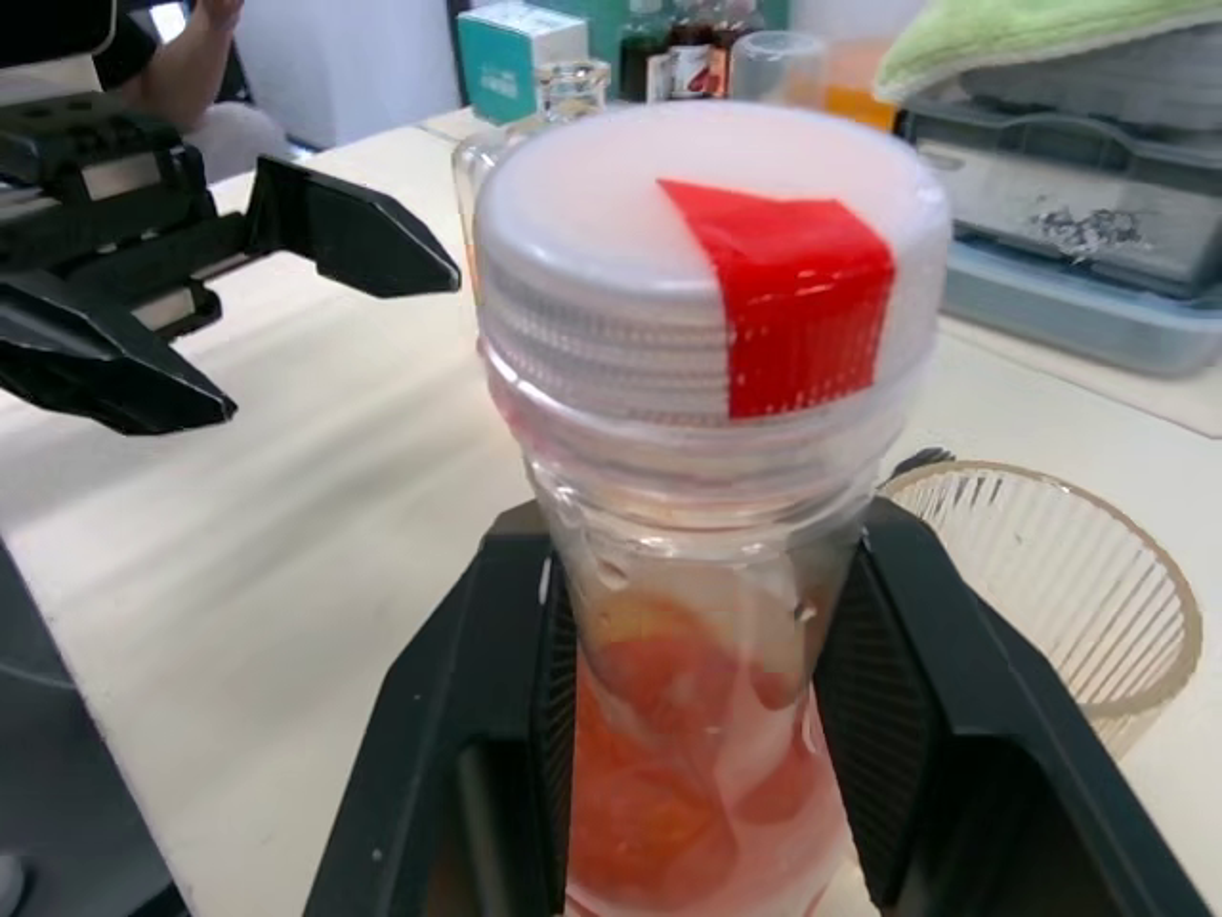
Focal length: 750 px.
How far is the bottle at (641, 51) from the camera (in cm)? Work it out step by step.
Real size ~ 3.5 cm
Endpoints: (621, 51), (669, 51)
Size in pixels = 669 - 621 = 48 px
Distance = focal length * real size / size in pixels = 750 * 3.5 / 48 = 54.7 cm
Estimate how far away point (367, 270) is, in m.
0.202
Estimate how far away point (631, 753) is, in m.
0.084
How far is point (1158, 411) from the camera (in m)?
0.338
